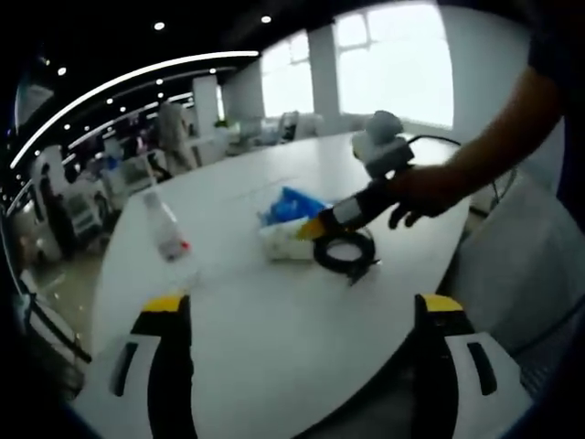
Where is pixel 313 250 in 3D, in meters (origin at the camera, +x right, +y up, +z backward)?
(0.024, -0.059, -0.337)

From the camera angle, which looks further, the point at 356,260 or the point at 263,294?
the point at 356,260

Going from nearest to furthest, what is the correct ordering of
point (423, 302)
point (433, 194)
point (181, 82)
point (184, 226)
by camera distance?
1. point (423, 302)
2. point (433, 194)
3. point (184, 226)
4. point (181, 82)

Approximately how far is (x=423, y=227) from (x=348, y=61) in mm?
2977

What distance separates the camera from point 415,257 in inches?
11.80

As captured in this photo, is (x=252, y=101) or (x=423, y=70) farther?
(x=252, y=101)

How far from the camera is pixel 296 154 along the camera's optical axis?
103.5 cm

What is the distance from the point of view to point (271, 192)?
597mm

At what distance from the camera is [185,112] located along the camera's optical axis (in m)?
2.112

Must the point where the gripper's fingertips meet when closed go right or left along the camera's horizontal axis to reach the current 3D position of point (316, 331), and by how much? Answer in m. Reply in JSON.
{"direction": "right", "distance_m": 0.024}

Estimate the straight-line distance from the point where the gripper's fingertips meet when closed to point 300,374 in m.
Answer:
0.132

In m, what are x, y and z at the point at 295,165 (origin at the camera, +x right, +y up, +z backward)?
(-0.019, 0.227, -0.836)

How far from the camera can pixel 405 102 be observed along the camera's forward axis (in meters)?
1.880

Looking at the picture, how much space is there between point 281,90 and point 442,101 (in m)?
3.254

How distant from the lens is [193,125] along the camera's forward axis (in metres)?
4.754

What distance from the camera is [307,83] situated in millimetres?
3034

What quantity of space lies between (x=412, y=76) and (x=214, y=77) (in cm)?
527.9

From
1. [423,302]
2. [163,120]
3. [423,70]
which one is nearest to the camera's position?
[423,302]

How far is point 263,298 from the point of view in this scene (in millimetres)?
265

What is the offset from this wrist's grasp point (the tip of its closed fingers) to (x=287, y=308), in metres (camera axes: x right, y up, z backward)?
(-0.015, -0.077, -0.124)

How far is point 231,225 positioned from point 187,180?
1.924ft

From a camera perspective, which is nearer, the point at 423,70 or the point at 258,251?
the point at 258,251

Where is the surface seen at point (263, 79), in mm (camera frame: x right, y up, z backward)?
(-884, 3343, -3813)

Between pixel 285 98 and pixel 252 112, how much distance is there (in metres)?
1.438

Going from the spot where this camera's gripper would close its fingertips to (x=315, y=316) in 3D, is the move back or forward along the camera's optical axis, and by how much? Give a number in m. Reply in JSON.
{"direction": "forward", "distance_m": 0.108}

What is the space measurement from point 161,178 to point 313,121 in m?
2.139

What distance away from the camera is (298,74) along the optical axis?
3.074 meters
